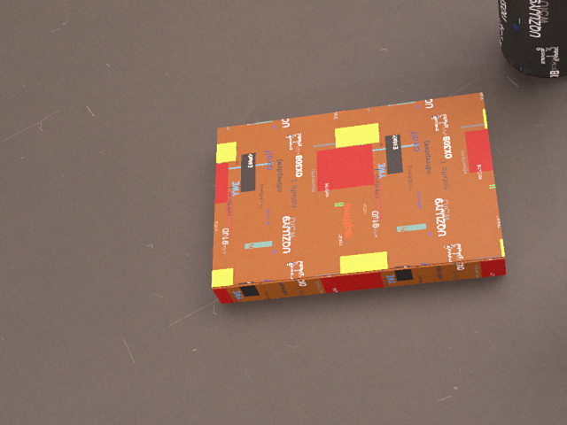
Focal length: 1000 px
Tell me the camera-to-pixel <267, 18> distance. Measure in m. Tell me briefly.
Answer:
Estimated at 0.750 metres.
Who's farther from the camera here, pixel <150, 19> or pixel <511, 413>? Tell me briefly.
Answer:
Pixel <150, 19> is farther.
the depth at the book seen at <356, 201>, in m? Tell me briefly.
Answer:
0.624 metres, roughly.
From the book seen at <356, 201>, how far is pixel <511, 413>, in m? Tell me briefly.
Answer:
Somewhere around 0.160 metres.
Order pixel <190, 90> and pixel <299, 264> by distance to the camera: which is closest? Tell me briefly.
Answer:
It looks like pixel <299, 264> is nearer.
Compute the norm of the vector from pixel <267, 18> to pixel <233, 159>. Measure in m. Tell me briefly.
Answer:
Roughly 0.143 metres in a straight line.
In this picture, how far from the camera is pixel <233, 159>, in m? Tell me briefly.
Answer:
Approximately 0.662 metres.
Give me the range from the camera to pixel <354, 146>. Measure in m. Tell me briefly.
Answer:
About 0.646 metres from the camera.
